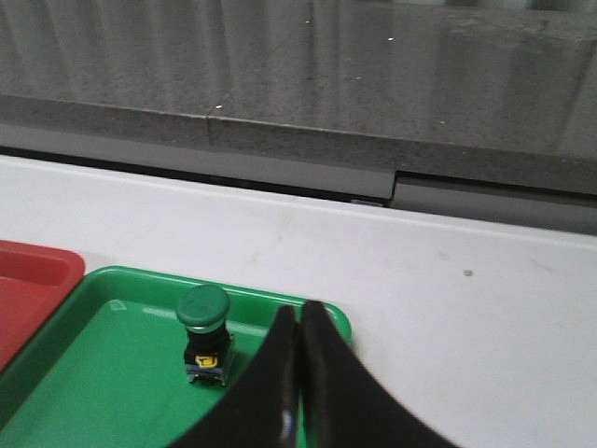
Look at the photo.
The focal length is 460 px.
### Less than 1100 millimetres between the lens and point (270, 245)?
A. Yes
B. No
A

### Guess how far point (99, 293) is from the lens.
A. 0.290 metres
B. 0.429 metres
B

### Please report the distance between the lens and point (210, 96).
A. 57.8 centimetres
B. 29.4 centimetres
A

